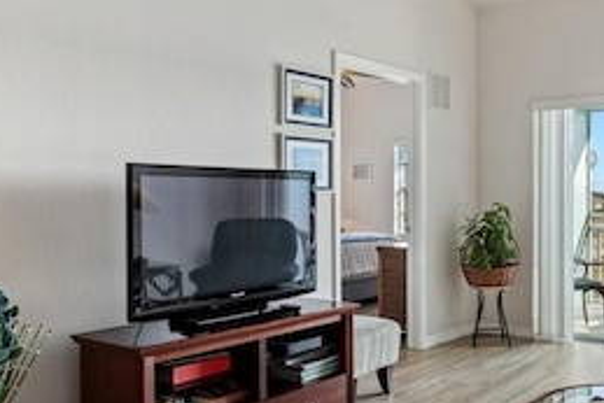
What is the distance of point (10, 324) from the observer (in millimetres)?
2817

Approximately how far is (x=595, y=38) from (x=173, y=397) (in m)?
4.01

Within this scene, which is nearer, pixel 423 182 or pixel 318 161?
pixel 318 161

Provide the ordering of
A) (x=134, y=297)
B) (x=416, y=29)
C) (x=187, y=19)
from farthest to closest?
(x=416, y=29) > (x=187, y=19) > (x=134, y=297)

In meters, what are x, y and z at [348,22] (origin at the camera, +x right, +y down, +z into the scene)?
(0.35, -1.19, 4.71)

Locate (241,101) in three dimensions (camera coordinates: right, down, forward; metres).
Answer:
(-0.29, -0.55, 4.07)

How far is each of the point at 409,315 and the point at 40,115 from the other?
121 inches

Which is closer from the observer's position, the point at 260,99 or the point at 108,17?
the point at 108,17

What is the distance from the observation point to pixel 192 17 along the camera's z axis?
3.85 meters

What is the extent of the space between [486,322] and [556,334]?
0.65 m

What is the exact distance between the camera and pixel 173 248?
3.23 meters

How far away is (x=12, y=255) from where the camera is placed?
3228mm

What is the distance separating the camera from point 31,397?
10.7 ft

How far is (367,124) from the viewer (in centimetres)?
938

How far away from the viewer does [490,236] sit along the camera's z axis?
522 cm

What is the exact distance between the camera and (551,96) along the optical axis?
5.34 metres

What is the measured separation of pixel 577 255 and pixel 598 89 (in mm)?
1372

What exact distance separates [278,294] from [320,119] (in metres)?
1.31

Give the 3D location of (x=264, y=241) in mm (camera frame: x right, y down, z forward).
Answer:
(-153, 201, 3579)

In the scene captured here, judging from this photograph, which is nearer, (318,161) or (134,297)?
(134,297)

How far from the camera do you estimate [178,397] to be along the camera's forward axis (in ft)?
10.5

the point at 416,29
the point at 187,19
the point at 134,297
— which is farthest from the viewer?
the point at 416,29

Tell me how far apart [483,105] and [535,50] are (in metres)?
0.65
